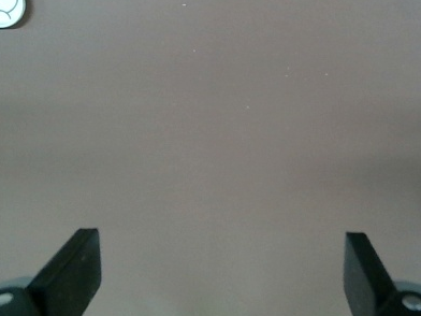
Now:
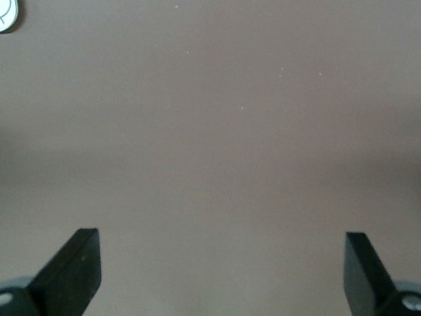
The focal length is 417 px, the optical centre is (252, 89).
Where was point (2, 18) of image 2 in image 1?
[9, 14]
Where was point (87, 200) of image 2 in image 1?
[91, 197]
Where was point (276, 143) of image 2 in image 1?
[281, 143]
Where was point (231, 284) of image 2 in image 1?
[233, 283]
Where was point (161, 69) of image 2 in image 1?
[168, 67]
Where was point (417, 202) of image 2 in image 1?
[420, 204]
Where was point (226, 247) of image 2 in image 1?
[229, 246]
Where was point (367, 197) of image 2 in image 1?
[371, 198]
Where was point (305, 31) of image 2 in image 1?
[312, 31]
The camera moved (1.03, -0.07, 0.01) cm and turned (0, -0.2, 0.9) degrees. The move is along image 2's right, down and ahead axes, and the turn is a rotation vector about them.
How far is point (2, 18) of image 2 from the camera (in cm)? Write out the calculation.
Match in image 1: (9, 14)
Lens distortion: small
With the camera's turn undone = (9, 14) rotated by (0, 0.2, -0.9) degrees = (10, 18)
Disparity in x = 10 − 2 = 8 px, too small to triangulate
Depth by eye ≈ 57.0 cm
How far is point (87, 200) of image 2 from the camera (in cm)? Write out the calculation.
Match in image 1: (91, 197)
Lens distortion: small
With the camera's turn undone = (91, 197) rotated by (0, 0.2, -0.9) degrees = (94, 199)
Disparity in x = 94 − 87 = 7 px, too small to triangulate
Depth by eye ≈ 62.1 cm
